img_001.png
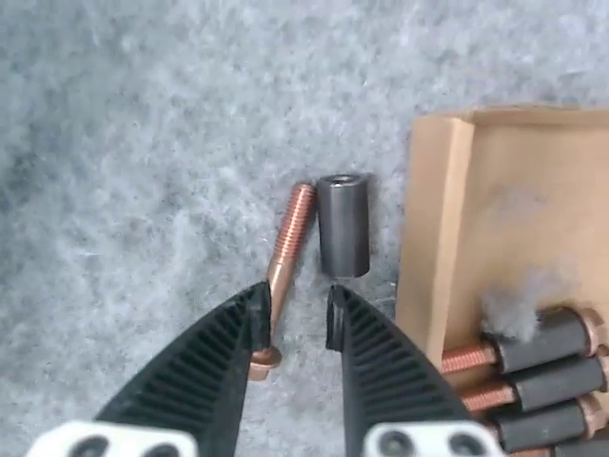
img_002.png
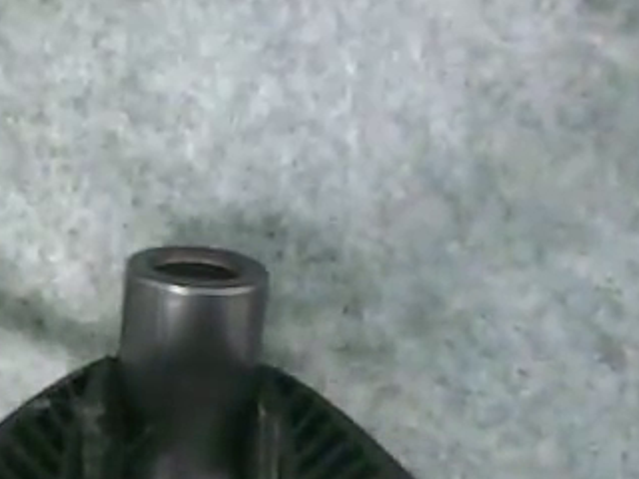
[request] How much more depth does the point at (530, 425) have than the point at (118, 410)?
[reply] Roughly 2.2 cm.
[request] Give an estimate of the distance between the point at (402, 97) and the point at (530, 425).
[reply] Roughly 5.3 cm.
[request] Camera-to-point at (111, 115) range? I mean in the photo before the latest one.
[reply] Close to 14.7 cm.
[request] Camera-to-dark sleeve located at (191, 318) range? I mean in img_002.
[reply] Roughly 10.8 cm.
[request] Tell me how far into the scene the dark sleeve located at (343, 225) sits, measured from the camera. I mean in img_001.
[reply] 14.9 cm or so.
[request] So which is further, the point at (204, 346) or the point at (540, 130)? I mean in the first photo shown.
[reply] the point at (540, 130)
